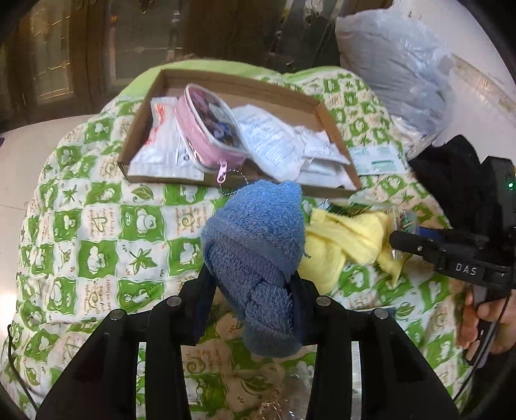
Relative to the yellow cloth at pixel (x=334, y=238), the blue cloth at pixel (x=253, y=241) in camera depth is closer.
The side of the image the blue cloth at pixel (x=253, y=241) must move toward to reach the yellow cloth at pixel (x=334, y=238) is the right.
